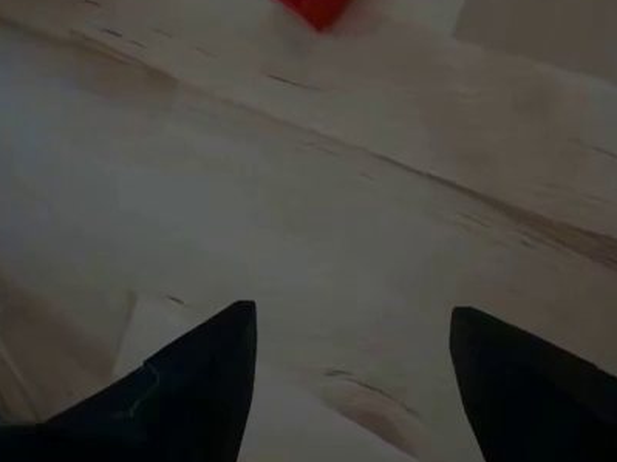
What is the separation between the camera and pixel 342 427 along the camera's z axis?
183mm

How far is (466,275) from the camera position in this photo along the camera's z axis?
16.9 cm

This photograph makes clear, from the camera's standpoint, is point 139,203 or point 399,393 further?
point 139,203

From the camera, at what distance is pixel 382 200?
0.595 feet

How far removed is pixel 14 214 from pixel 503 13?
242 mm

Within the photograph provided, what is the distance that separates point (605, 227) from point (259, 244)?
0.121 meters

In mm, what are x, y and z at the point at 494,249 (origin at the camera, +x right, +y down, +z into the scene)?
(61, 6, 166)

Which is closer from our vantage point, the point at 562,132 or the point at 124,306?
the point at 562,132

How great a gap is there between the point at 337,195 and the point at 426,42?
0.205 ft

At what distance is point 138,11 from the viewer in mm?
230

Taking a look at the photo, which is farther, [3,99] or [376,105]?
[3,99]

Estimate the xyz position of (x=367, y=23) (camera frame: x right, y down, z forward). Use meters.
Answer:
(0.022, -0.077, 0.187)

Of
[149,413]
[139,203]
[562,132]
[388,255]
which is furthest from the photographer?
[139,203]

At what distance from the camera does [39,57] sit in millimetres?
255

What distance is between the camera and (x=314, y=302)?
0.190 metres

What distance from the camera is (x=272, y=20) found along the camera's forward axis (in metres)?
0.202

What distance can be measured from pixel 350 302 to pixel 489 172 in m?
0.066

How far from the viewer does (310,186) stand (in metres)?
0.193

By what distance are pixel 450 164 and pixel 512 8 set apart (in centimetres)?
5.5

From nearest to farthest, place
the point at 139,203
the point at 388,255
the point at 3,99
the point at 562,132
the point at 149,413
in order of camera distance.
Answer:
the point at 149,413 < the point at 562,132 < the point at 388,255 < the point at 139,203 < the point at 3,99

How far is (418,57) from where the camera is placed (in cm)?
17.9

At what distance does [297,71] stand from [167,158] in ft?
0.225

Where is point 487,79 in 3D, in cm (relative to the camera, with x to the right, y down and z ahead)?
(6.0, -5.1, 16.9)
